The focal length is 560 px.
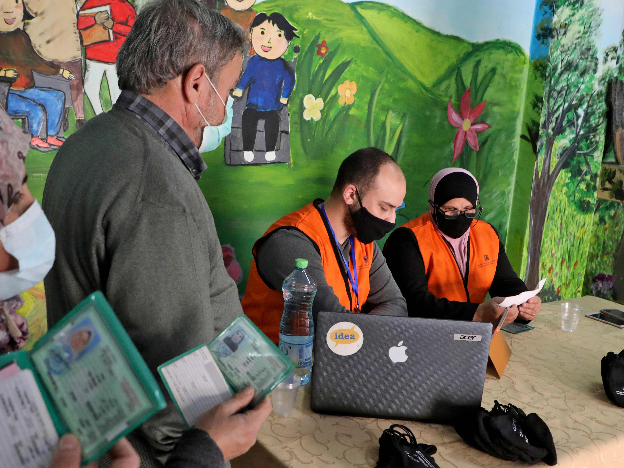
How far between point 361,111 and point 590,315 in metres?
1.62

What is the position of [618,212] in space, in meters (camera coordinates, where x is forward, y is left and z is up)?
(4.60, -2.32, 0.16)

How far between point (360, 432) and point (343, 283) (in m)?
0.92

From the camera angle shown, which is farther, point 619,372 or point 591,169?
point 591,169

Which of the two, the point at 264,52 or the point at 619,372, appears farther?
the point at 264,52

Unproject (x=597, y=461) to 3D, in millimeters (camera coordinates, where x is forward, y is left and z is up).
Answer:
(1495, -720, -581)

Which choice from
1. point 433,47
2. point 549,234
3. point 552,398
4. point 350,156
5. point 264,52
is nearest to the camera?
point 552,398

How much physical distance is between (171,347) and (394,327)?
62 centimetres

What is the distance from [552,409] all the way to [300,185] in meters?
1.86

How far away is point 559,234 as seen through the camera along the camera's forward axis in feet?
14.5

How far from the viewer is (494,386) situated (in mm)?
1826

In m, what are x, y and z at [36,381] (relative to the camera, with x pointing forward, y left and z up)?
(0.68, 0.35, -0.19)

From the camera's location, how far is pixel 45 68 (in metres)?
2.30

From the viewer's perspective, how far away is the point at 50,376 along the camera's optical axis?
2.30ft

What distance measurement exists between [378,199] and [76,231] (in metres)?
1.40

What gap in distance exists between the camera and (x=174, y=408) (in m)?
1.11

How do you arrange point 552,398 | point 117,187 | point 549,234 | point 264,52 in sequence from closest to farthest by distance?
point 117,187 < point 552,398 < point 264,52 < point 549,234

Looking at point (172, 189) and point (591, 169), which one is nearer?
point (172, 189)

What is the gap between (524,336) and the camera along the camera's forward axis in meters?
2.36

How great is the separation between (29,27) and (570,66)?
11.5 ft

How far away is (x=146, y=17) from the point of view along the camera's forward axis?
128 cm

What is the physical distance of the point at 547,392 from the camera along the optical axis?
71.7 inches

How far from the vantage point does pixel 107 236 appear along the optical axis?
106cm
